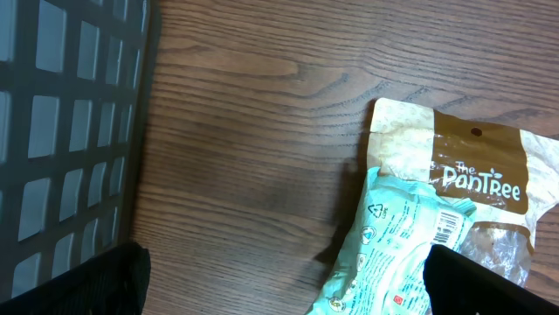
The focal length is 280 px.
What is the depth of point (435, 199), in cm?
18.8
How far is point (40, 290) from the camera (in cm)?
6.4
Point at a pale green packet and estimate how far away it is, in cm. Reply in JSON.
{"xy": [406, 221], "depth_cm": 18.0}
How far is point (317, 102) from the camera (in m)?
0.227
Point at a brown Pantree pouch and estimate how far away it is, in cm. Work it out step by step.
Pixel: (486, 162)
Opposite edges: (368, 159), (542, 214)
Size in the image = sqrt((542 - 368)**2 + (214 - 159)**2) = 182 px
Real size ~ 13.0 cm
Depth = focal length * real size / size in the image = 280 * 13.0 / 182 = 20.0 cm
